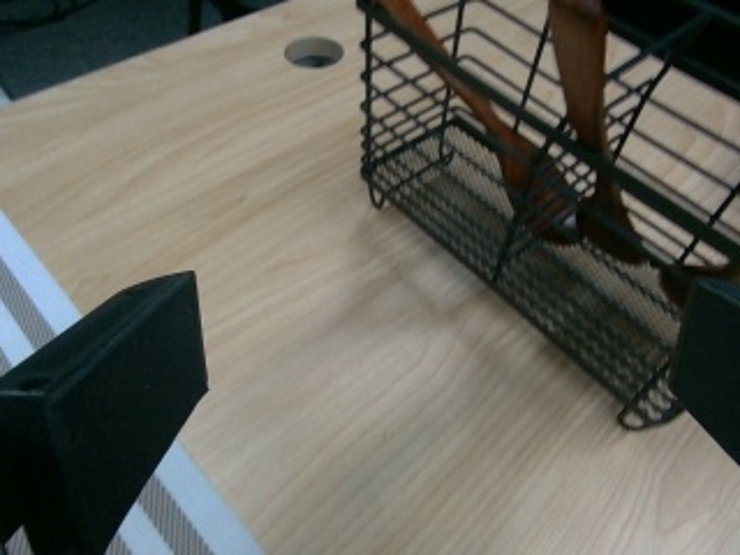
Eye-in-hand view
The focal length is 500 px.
<question>How far into the scene is pixel (609, 484), counting from the camera?</question>
<answer>Roughly 22.0 cm.</answer>
<question>Which is further into the scene, pixel (285, 119) or pixel (84, 290)?</question>
<answer>Pixel (285, 119).</answer>
<question>Taking 12 cm as the threshold, is pixel (290, 297) beyond it from the camera?</question>
<answer>Yep.</answer>
<question>Is pixel (440, 137) further back in the scene than pixel (694, 465)?</question>
<answer>Yep.</answer>
